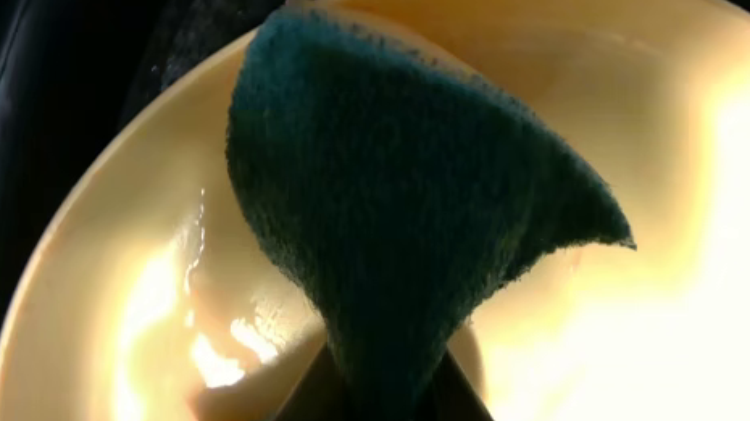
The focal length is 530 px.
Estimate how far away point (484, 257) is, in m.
0.073
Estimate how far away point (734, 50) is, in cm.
9.8
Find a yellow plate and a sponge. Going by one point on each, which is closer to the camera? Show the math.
Yellow plate: pixel (695, 345), depth: about 12.3 cm
Sponge: pixel (408, 184), depth: about 7.2 cm
Compare the depths: 7.2 < 12.3
Closer: sponge
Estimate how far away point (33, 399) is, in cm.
9.1
